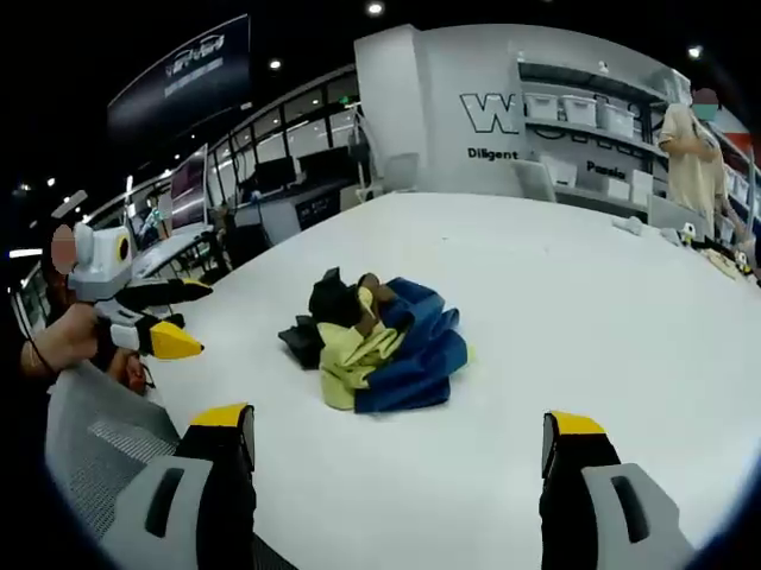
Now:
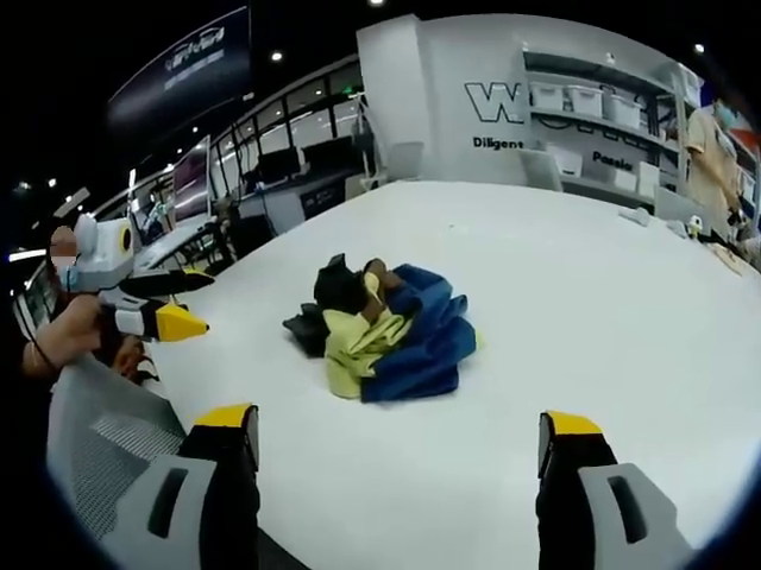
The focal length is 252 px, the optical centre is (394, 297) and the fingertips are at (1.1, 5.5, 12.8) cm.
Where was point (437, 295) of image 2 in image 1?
[429, 309]
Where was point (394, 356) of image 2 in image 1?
[386, 369]
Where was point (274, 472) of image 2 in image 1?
[268, 483]
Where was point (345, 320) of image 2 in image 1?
[339, 333]
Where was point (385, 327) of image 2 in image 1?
[379, 340]
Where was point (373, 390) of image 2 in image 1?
[367, 401]
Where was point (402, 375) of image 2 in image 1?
[395, 387]
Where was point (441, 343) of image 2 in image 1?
[433, 356]
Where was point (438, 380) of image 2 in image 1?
[429, 392]
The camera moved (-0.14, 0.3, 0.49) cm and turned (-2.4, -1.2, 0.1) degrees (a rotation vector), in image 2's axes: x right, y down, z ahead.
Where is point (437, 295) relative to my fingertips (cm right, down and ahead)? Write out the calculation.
Same point in image 1: (429, 309)
Lens distortion: small
Without the rotation = (429, 309) rotated by (2.4, 1.2, -0.1) degrees = (434, 298)
Shift in x = 434 - 437 = -3 px, too small to triangulate
Depth: about 22.2 cm
Right of the camera = (x - centre x) * depth / focal length = (437 - 394) * 22.2 / 252 = 3.8 cm
Down from the camera = (y - centre y) * depth / focal length = (295 - 297) * 22.2 / 252 = -0.2 cm
From the fingertips = (right, down, depth) - fingertips = (3.8, -0.2, 22.2) - (1.1, 5.5, 12.8) = (2.7, -5.7, 9.4) cm
Is that point where the fingertips would close? no
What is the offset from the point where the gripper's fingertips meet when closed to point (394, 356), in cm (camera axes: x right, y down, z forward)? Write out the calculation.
Same point in image 1: (386, 369)
Lens distortion: small
Without the rotation = (386, 369) rotated by (2.4, 1.2, -0.1) degrees = (391, 358)
Shift in x = 391 - 394 = -3 px, too small to triangulate
Depth: about 21.5 cm
Right of the camera: about -0.1 cm
Down from the camera: about 5.2 cm
From the fingertips = (right, down, depth) - fingertips = (-0.1, 5.2, 21.5) - (1.1, 5.5, 12.8) = (-1.2, -0.3, 8.7) cm
Is that point where the fingertips would close? no
